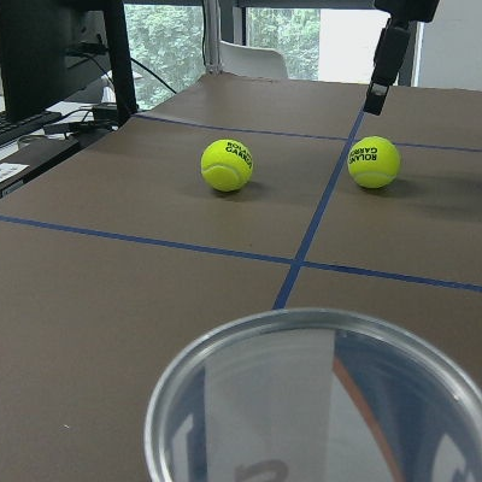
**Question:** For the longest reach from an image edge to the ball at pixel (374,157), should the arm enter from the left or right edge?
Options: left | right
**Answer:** left

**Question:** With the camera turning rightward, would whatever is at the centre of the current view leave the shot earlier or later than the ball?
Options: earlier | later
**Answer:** earlier

